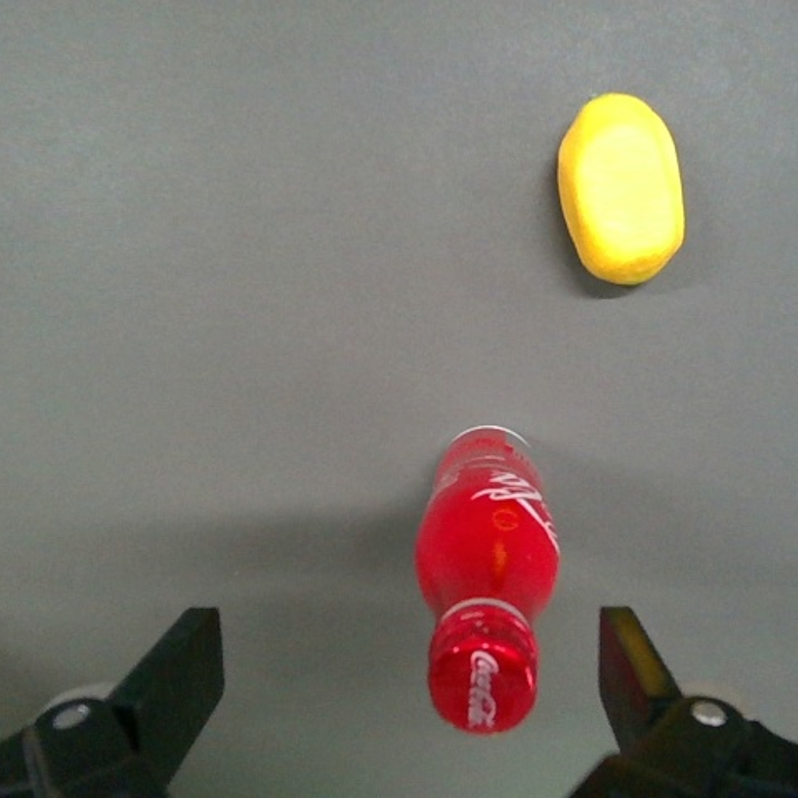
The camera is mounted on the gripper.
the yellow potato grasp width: 50 mm
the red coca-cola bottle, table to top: 195 mm
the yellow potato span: 82 mm
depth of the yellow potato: 272 mm
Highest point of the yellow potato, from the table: 42 mm
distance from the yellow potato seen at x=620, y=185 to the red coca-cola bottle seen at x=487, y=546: 170 mm
